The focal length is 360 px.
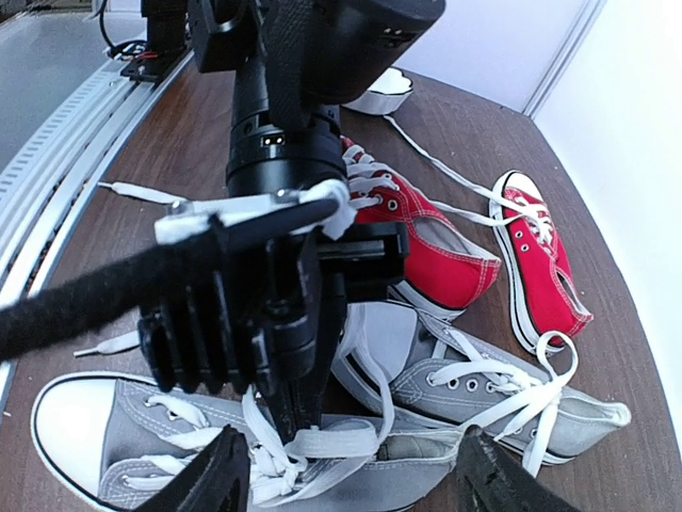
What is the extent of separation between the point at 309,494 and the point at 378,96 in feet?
1.487

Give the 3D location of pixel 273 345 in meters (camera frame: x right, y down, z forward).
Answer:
(-0.012, 0.015, 0.058)

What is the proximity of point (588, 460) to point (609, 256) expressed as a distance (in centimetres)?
35.1

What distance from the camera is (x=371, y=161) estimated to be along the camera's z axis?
0.335 m

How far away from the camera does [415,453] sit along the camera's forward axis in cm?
17.9

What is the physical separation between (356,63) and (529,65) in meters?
0.797

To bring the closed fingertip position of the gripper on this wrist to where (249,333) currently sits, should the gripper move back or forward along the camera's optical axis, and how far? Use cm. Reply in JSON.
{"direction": "back", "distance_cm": 3.6}

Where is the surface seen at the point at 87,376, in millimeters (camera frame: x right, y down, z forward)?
(-152, 72, 166)

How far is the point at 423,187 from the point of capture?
0.423 m

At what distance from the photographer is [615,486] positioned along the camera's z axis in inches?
9.50

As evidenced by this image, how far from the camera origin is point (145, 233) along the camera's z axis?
27.7 centimetres

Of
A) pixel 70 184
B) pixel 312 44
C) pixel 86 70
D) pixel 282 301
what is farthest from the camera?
pixel 86 70

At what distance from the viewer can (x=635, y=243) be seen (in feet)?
1.501

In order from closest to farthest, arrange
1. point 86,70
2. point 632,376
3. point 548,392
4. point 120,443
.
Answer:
point 120,443 < point 548,392 < point 632,376 < point 86,70

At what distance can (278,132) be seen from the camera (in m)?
0.151

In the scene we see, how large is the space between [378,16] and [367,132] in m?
0.371

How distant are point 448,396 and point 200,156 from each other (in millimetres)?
323

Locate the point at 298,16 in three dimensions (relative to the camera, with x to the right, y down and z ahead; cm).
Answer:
(-1.7, -8.7, 11.2)

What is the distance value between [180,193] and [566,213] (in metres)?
0.545

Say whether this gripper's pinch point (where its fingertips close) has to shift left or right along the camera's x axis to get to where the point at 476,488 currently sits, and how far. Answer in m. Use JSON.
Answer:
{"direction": "right", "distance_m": 0.032}

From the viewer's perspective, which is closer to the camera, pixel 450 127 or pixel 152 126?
pixel 152 126

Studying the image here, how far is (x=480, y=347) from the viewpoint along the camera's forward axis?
0.811 ft

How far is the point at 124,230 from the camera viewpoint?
0.271 meters

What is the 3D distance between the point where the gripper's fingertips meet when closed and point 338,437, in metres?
0.023

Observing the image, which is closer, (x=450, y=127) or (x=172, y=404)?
(x=172, y=404)

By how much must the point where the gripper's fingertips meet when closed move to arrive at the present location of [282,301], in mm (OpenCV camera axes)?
(-13, -46, -27)

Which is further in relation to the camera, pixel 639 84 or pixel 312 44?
pixel 639 84
